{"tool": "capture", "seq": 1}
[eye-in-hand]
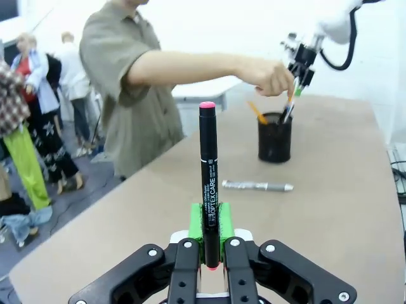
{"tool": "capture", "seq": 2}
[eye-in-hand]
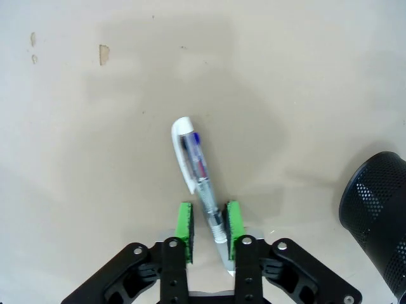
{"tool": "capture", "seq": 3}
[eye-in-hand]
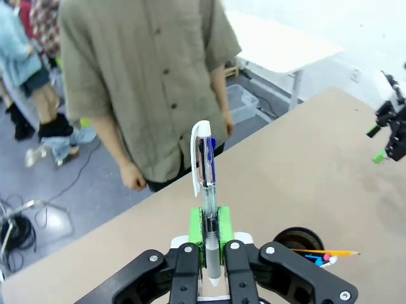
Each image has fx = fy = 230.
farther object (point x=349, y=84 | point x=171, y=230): point x=349, y=84
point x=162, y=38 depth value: 17 inches
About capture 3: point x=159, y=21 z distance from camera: 16 inches
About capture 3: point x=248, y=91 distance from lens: 65 inches
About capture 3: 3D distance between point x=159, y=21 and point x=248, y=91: 52 inches
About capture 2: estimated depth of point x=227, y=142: 5 inches
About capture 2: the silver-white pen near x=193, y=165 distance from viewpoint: 5 inches
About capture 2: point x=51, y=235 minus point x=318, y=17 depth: 2 inches
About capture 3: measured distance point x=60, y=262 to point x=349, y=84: 69 inches
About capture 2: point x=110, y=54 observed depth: 5 inches
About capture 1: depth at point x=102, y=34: 20 inches
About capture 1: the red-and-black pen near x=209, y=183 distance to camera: 5 inches
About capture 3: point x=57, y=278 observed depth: 14 inches
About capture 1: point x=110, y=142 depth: 28 inches
